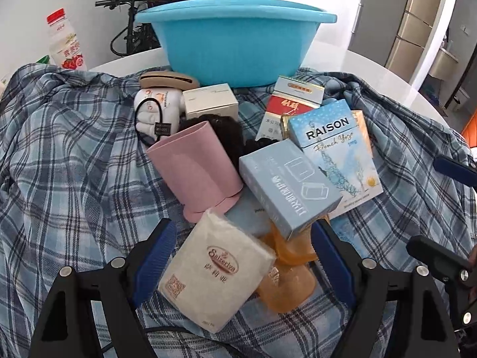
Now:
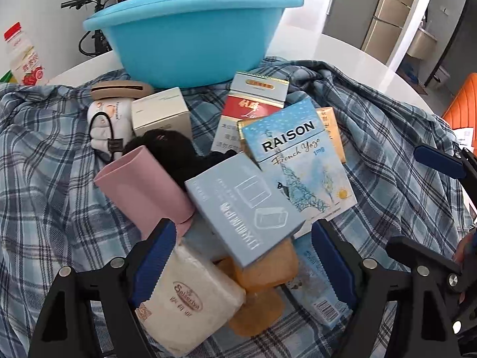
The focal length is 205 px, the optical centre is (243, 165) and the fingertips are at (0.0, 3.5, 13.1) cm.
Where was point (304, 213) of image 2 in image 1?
[339, 196]
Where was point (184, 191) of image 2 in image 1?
[236, 167]
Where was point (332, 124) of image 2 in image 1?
[361, 124]
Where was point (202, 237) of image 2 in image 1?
[244, 212]
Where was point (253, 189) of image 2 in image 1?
[300, 167]
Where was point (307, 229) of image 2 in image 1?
[340, 211]
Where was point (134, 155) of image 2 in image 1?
[196, 128]
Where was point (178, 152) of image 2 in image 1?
[232, 134]
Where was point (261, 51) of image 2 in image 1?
[297, 60]
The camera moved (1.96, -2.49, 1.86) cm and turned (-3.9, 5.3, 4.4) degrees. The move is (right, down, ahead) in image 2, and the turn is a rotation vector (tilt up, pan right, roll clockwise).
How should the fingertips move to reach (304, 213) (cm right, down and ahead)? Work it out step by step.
In image 1: (339, 196)
Lens distortion: small
With the camera's turn undone = (339, 196) rotated by (3.9, -5.3, -4.4) degrees = (318, 175)
Parallax in y = 175 - 213 = -38 px
Pixels from centre = 175 - 165 = 10 px
Depth = (focal length · move down - pixels from centre · move ahead) / parallax = (205 · (-2.49) - 10 · 1.86) / (-38) = (-510.45 - 18.6) / (-38) = -529.05 / (-38) = 13.9 cm
Right of the camera ≈ 4.4 cm
Down from the camera ≈ 3.4 cm
From the fingertips = (right, down, depth) - fingertips = (4.4, 3.4, 13.9) - (0.0, 3.5, 13.1) = (4.4, -0.1, 0.8) cm
Between the fingers? maybe
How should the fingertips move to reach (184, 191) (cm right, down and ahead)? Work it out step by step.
In image 1: (236, 167)
Lens distortion: small
With the camera's turn undone = (236, 167) rotated by (3.9, -5.3, -4.4) degrees = (217, 154)
Parallax in y = 154 - 191 = -37 px
Pixels from centre = 154 - 165 = -11 px
Depth = (focal length · move down - pixels from centre · move ahead) / parallax = (205 · (-2.49) - (-11) · 1.86) / (-37) = (-510.45 - (-20.46)) / (-37) = -489.99 / (-37) = 13.2 cm
Right of the camera ≈ -4.0 cm
Down from the camera ≈ 1.7 cm
From the fingertips = (right, down, depth) - fingertips = (-4.0, 1.7, 13.2) - (0.0, 3.5, 13.1) = (-4.0, -1.8, 0.1) cm
Between the fingers? maybe
